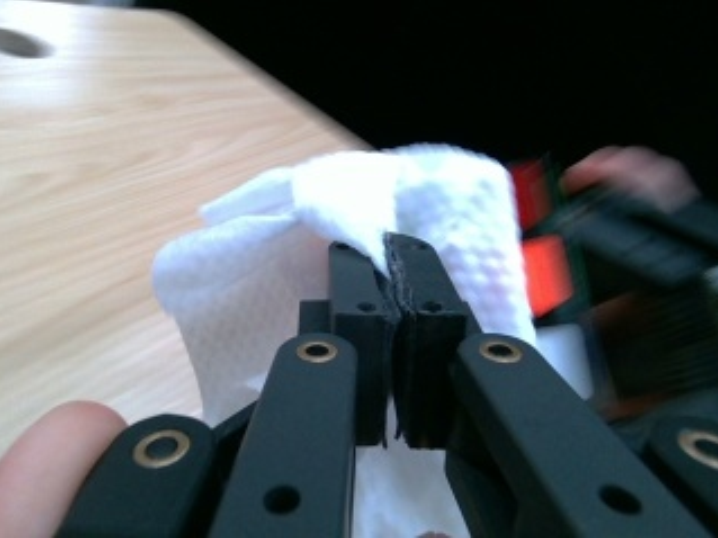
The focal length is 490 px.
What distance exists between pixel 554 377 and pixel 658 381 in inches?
5.29

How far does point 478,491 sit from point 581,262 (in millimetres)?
123

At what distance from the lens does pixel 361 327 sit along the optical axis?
8.2cm

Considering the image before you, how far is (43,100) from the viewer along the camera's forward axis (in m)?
0.339

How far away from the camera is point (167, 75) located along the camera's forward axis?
461 mm

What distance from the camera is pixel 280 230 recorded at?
131 mm

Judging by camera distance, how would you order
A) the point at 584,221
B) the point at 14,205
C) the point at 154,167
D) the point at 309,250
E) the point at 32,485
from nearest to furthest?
the point at 32,485
the point at 309,250
the point at 584,221
the point at 14,205
the point at 154,167

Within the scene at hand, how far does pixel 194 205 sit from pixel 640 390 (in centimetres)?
27.7

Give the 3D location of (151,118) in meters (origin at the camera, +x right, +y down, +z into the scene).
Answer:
(-0.170, -0.124, 0.389)

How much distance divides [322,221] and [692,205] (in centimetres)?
13.6

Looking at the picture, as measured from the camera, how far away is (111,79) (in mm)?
405

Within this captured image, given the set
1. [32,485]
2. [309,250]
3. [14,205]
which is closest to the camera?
[32,485]

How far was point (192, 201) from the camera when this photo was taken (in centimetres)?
33.5

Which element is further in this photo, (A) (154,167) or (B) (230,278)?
(A) (154,167)

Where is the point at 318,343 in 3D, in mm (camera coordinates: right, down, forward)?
(-7, 12, 77)

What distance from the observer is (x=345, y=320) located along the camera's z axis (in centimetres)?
8.1

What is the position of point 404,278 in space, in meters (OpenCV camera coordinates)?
(0.008, 0.002, 0.093)

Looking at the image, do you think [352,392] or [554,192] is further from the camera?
[554,192]

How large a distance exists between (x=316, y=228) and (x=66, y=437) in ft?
0.247

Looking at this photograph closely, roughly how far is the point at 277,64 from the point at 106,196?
721 mm

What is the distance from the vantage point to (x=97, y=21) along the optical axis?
0.478 meters

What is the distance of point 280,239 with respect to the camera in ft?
0.436

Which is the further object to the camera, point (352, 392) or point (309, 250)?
point (309, 250)
